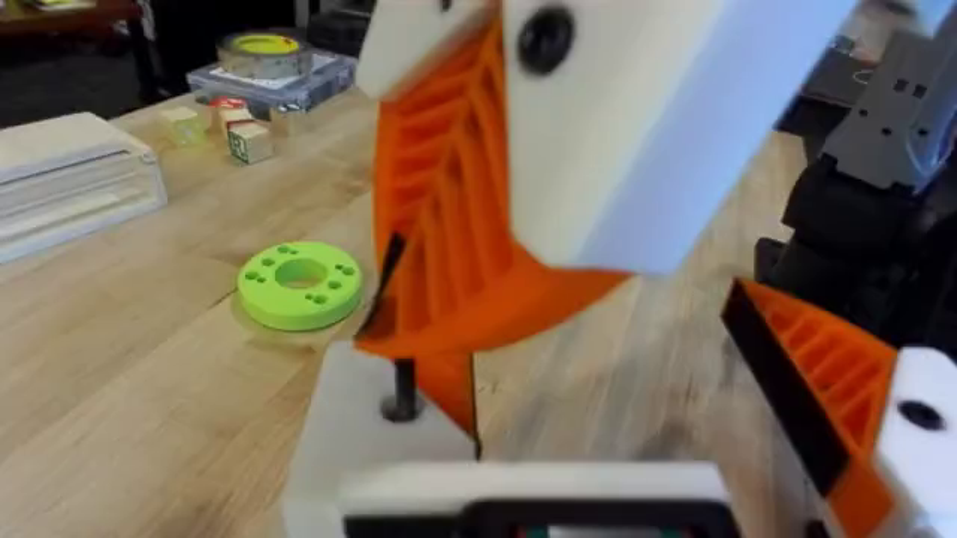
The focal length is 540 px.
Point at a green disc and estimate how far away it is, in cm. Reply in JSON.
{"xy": [301, 278], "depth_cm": 42.6}
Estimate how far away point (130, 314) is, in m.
0.380
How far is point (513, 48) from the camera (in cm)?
10.0
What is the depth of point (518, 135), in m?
0.099
